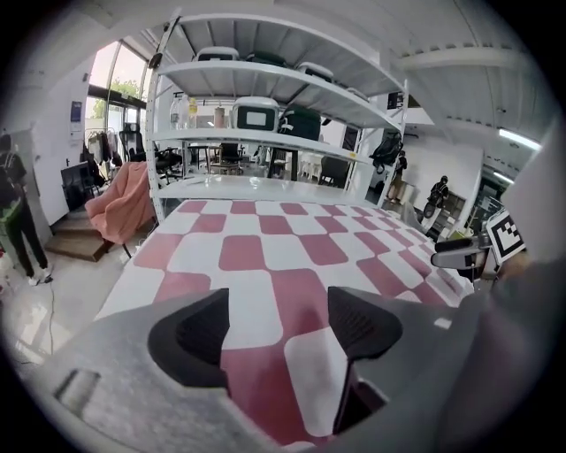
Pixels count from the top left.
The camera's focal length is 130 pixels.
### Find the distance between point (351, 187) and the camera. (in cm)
167.6 cm

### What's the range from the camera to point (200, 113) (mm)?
5378 mm

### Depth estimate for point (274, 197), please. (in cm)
83.7 cm

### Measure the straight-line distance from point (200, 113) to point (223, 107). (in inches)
310.7 in

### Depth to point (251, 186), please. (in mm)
1013 mm

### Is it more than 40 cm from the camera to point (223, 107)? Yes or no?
yes

